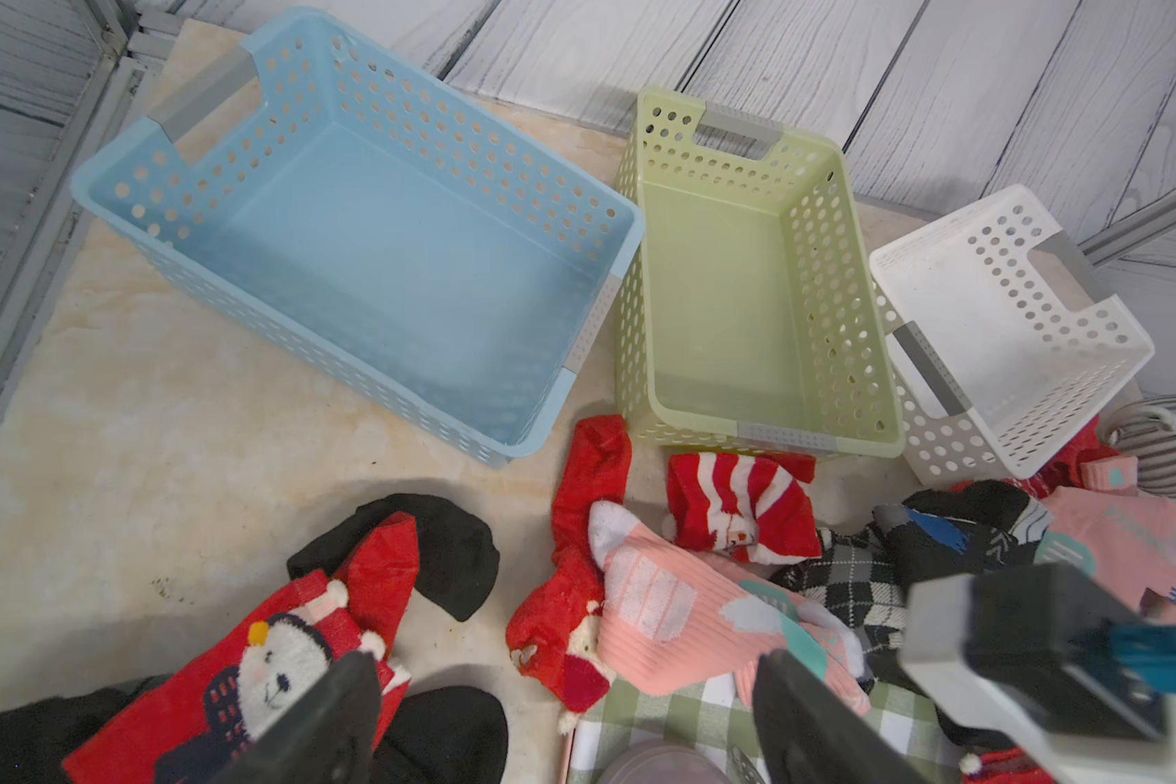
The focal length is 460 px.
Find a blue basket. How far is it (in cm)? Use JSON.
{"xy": [379, 227], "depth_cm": 38.1}
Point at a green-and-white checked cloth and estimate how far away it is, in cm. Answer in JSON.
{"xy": [700, 717], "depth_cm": 31.1}
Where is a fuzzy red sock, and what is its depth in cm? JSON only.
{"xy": [553, 623], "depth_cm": 27.9}
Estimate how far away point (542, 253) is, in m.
0.41
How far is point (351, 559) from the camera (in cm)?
26.4
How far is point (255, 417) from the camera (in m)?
0.31
